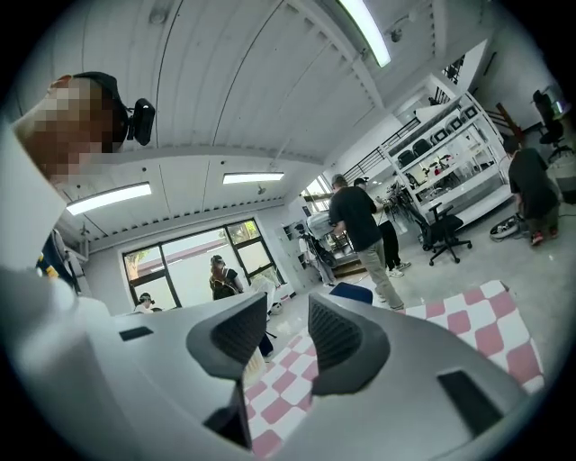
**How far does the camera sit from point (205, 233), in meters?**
3.193 meters

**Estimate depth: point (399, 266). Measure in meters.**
1.937 meters

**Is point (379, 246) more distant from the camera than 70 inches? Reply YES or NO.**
NO

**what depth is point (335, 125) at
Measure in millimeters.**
2323 millimeters

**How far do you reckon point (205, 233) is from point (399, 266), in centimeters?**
429.3 centimeters

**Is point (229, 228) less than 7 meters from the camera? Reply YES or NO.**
YES

